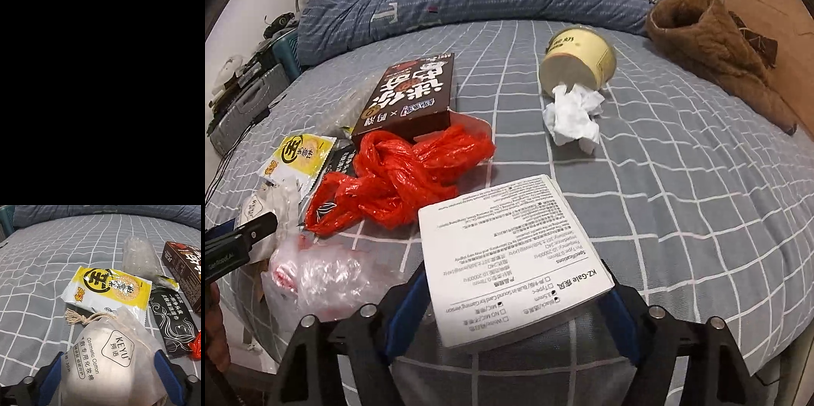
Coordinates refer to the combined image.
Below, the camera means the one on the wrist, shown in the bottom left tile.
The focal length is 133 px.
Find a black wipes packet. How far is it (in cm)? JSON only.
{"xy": [173, 320], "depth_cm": 16.3}
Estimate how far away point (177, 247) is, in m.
0.203
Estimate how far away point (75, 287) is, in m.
0.163
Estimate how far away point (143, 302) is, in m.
0.175
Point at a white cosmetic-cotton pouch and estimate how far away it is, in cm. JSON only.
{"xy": [111, 368], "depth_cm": 9.7}
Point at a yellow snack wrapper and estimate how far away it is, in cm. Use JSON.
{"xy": [108, 290], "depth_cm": 17.5}
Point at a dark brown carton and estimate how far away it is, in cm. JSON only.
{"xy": [197, 273], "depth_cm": 16.0}
